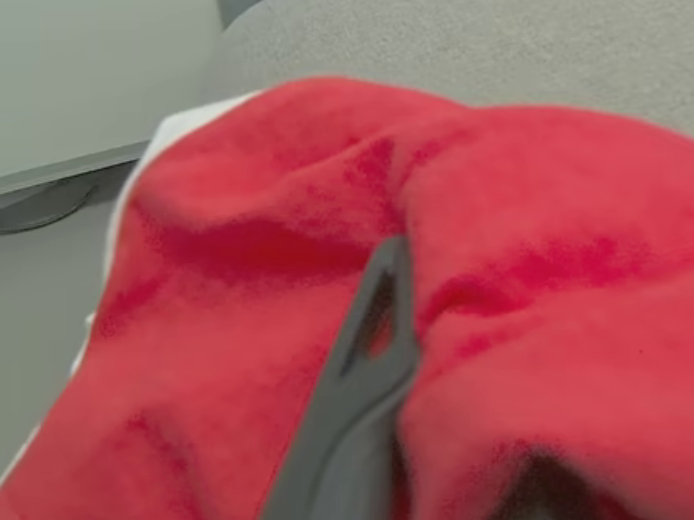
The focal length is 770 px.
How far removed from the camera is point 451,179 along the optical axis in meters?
0.093

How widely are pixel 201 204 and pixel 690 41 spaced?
0.333 m

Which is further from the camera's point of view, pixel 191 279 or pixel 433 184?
pixel 191 279

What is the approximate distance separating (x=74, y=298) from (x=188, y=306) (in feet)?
2.325

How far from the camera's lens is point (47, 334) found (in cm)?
75.7

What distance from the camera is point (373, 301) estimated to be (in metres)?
0.089

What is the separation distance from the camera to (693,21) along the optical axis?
38.0 cm

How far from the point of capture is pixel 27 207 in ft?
2.878

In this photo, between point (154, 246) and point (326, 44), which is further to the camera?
point (326, 44)

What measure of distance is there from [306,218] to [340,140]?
1.5cm

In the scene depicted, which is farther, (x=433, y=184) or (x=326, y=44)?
(x=326, y=44)

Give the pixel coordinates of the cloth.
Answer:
[630, 318]

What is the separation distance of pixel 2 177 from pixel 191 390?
0.773 m

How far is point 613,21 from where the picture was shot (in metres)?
0.387

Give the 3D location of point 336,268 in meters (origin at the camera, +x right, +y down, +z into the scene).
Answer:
(-0.001, 0.001, 0.110)

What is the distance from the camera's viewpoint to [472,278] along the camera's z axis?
8.1 centimetres

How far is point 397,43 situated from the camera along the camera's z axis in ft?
1.316

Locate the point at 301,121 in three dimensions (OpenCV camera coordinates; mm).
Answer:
(-7, -22, 119)
